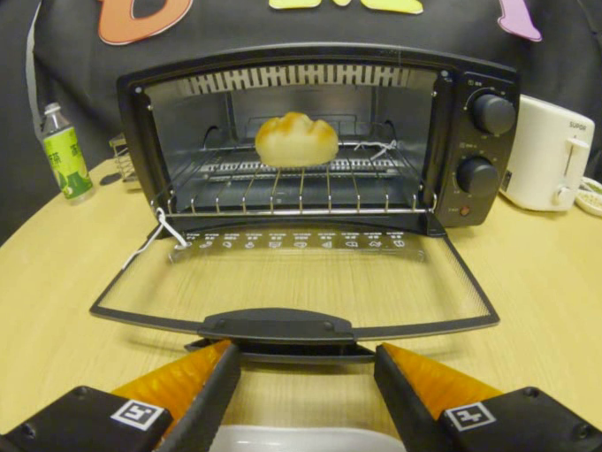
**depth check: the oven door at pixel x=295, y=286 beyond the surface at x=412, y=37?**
no

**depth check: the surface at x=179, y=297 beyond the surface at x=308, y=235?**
no

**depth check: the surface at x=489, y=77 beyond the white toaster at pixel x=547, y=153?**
no

